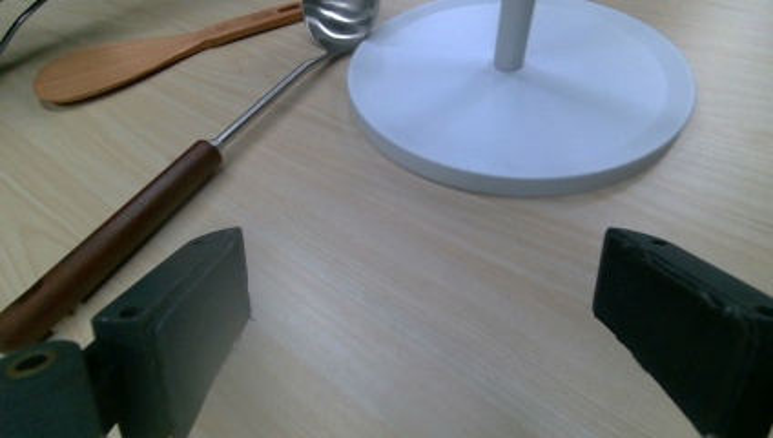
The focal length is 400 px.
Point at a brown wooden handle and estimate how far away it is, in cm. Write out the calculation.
Pixel: (110, 241)
Endpoints: (93, 232), (121, 264)
Size in pixels = sqrt((121 - 93)**2 + (264 - 232)**2) = 43 px
Actual size ~ 1.9 cm
Distance from the camera = focal length * actual size / size in pixels = 400 * 1.9 / 43 = 17.7 cm
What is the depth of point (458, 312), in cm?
16.0
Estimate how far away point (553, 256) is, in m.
0.172
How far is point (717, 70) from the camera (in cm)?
24.3
